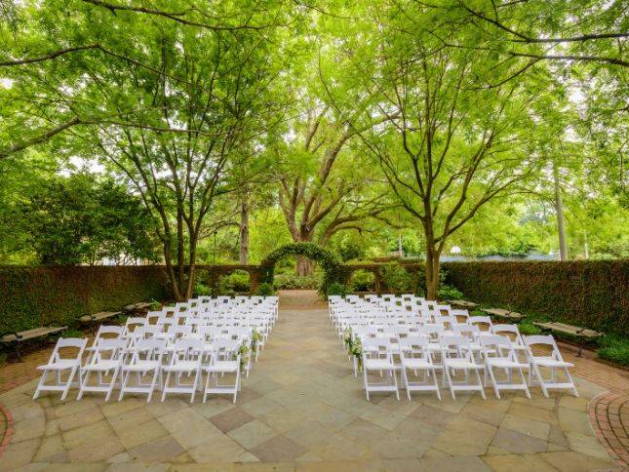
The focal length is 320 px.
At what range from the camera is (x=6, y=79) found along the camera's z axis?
299 inches

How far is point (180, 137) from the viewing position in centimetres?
1113

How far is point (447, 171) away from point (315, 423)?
1211 centimetres

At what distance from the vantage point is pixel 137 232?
12141 mm

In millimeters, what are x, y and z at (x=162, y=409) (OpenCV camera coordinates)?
(-2054, 2332, 4284)

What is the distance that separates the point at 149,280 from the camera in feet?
46.2

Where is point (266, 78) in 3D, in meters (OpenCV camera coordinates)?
(-1.61, -5.26, 10.69)

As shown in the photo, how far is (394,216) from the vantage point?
19.9m

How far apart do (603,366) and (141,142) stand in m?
13.9

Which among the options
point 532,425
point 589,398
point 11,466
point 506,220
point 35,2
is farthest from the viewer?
point 506,220

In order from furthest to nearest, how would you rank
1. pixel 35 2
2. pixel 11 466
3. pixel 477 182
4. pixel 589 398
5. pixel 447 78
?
pixel 477 182 > pixel 447 78 > pixel 35 2 > pixel 589 398 > pixel 11 466

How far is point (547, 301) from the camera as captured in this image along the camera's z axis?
966cm

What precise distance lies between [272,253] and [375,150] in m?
7.28

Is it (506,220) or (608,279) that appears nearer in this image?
(608,279)

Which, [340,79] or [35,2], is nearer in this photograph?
[35,2]

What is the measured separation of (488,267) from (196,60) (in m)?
12.9

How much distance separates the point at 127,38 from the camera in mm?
7870

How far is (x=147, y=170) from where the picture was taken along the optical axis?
38.3 ft

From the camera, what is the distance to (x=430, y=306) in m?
11.2

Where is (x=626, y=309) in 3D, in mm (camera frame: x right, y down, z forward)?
(6905, 1629, 7269)

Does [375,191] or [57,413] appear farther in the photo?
[375,191]

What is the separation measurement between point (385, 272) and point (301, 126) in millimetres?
8784

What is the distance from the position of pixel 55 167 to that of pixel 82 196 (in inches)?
45.7
